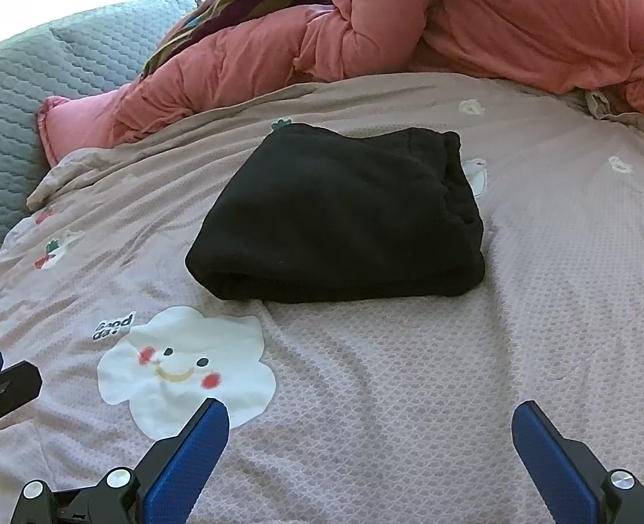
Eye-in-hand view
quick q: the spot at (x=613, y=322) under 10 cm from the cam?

no

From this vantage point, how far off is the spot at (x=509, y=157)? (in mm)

337 mm

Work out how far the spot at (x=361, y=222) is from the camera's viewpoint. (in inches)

8.5 in

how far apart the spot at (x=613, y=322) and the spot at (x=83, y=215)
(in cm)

68.9 cm

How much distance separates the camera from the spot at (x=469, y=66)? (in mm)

525 mm

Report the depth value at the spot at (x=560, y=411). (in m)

0.128 m

